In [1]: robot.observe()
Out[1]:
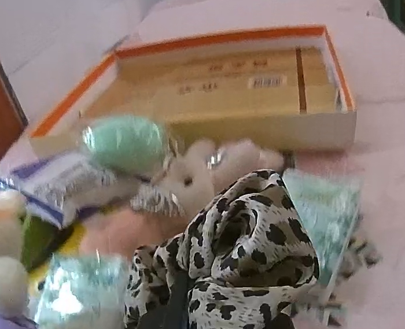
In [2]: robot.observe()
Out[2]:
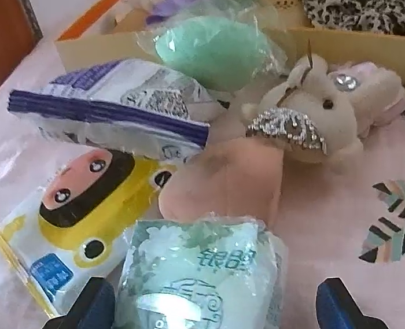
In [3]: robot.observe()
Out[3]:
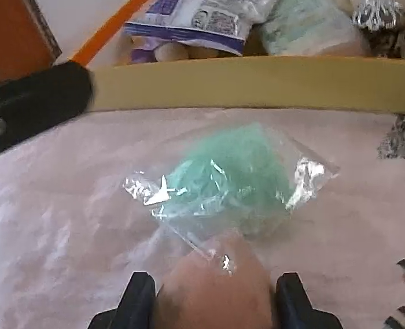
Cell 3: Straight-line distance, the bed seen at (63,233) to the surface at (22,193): 5 centimetres.
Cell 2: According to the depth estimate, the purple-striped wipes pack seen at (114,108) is 11 centimetres from the camera.
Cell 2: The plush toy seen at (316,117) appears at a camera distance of 14 centimetres.
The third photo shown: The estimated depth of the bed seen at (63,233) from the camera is 17 centimetres.
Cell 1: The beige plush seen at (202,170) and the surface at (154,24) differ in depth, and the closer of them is the beige plush seen at (202,170).
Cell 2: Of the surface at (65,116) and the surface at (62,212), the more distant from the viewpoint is the surface at (62,212).
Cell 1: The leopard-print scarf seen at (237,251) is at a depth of 10 centimetres.
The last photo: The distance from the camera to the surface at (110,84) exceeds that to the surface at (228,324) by 10 centimetres.
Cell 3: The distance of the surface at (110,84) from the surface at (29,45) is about 18 centimetres.
